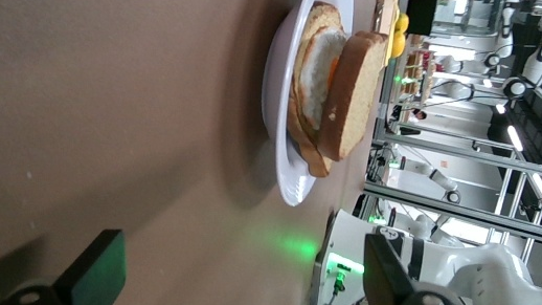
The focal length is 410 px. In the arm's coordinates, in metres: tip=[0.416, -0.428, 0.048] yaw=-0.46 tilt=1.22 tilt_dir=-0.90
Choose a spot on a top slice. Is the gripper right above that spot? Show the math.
Top slice: pixel (352, 92)
Where the gripper would land: (128, 218)
Gap right in the picture: about 0.178 m
Gap up in the picture: about -0.011 m (measured in the arm's xy plane; from this camera angle, the point appears above the landing spot)
Picture right, in the arm's axes = (cos(yaw), sin(yaw)) = (cos(-0.46), sin(-0.46)) = (0.896, -0.444)
Picture up, in the arm's axes = (-sin(yaw), cos(yaw)) = (0.444, 0.896)
Move = gap right * picture right + gap up * picture up = 0.178 * (0.896, -0.444) + (-0.011) * (0.444, 0.896) = (0.155, -0.089) m
Goal = tip + move = (0.416, -0.428) + (0.155, -0.089) = (0.571, -0.517) m
Length of the move = sqrt(0.155^2 + (-0.089)^2) = 0.179 m
Lined up (within 0.02 m)? 0.179 >= 0.02, so no
